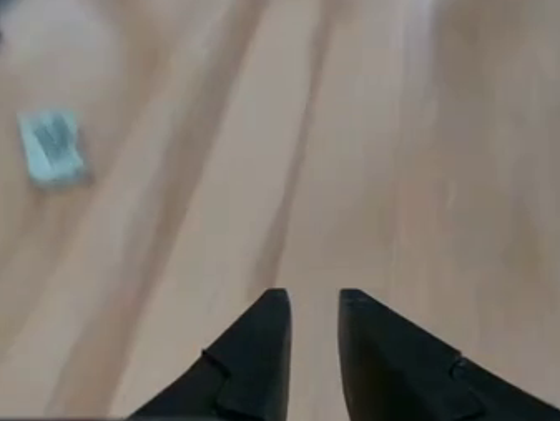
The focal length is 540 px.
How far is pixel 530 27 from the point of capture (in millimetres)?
347

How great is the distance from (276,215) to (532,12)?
242mm

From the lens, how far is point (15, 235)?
0.234 metres

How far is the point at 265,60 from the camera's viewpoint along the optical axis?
322mm

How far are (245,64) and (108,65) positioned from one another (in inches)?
3.24

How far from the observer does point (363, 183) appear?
0.839 feet

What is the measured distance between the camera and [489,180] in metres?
0.258

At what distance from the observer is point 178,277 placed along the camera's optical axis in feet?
0.722

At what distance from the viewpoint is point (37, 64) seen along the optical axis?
32.1 centimetres

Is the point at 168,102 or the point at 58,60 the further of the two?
the point at 58,60

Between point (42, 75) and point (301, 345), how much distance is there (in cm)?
22.8

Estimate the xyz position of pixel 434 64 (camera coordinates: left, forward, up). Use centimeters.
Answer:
(-9.1, 32.0, 8.6)

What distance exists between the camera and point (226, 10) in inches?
14.24

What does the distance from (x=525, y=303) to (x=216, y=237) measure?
0.129m

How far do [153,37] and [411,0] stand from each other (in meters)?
0.175

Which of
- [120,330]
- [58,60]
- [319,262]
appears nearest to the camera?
[120,330]

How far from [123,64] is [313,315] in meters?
0.202

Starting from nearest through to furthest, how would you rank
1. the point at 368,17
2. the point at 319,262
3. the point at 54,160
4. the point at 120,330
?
the point at 120,330
the point at 319,262
the point at 54,160
the point at 368,17

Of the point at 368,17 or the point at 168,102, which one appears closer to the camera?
the point at 168,102

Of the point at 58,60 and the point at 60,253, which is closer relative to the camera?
the point at 60,253

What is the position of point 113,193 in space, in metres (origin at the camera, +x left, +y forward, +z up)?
(0.079, 0.251, 0.008)

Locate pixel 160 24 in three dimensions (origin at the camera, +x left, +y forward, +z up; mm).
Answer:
(79, 351, 122)

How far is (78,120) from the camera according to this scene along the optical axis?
0.930ft
